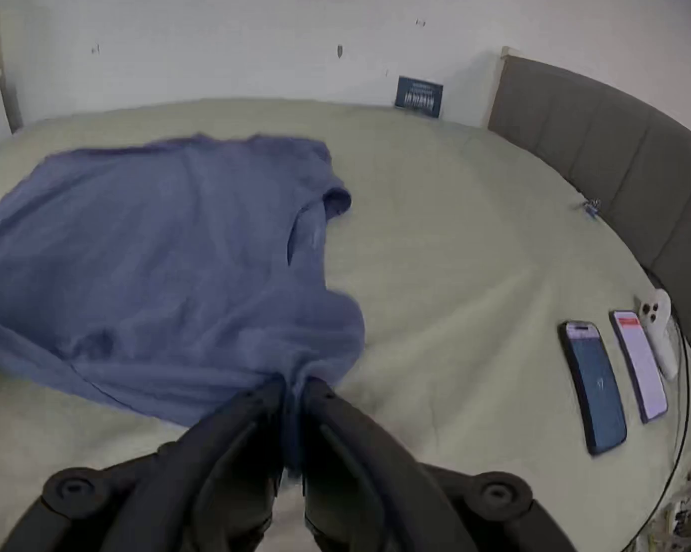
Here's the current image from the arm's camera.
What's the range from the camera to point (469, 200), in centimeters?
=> 41 cm
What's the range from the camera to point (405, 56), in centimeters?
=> 80 cm
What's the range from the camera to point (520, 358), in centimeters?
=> 23 cm
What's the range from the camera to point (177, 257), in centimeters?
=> 22 cm
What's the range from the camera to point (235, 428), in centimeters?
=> 7 cm
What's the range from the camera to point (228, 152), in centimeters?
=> 31 cm
